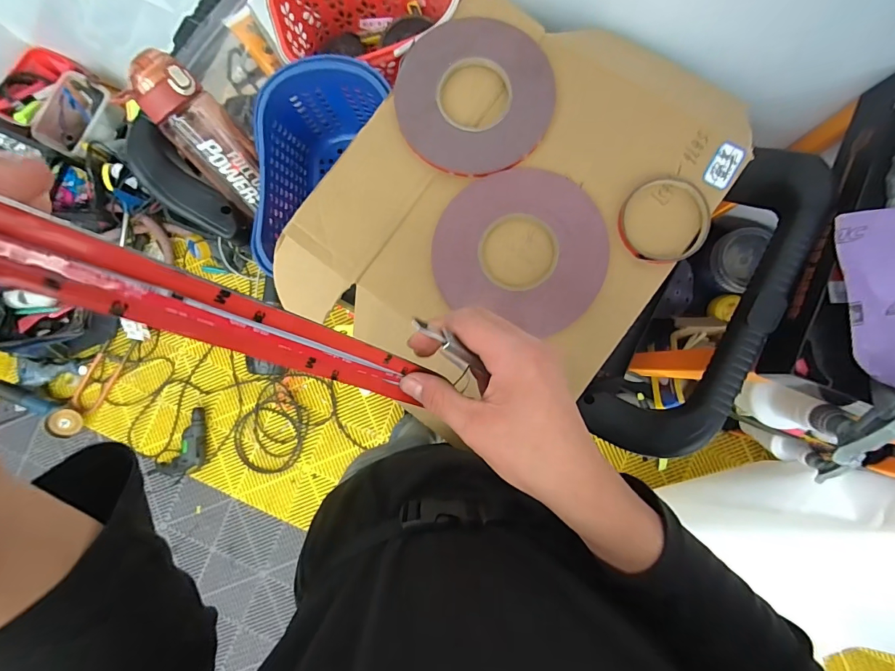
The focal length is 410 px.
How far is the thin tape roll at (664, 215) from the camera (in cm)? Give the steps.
Endpoints: (618, 220), (711, 220)
Real span: about 9.8 cm
Span in pixels = 711 - 618 = 93 px
Depth = focal length * real span / span in pixels = 410 * 9.8 / 93 = 43.2 cm
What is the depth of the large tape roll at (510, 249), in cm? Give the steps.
Endpoints: (430, 252), (609, 252)
Real span: about 18.8 cm
Span in pixels = 609 - 430 = 179 px
Depth = focal length * real span / span in pixels = 410 * 18.8 / 179 = 43.1 cm
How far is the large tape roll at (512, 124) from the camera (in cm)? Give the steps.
Endpoints: (392, 93), (555, 93)
Real span: about 17.5 cm
Span in pixels = 555 - 392 = 163 px
Depth = focal length * real span / span in pixels = 410 * 17.5 / 163 = 44.0 cm
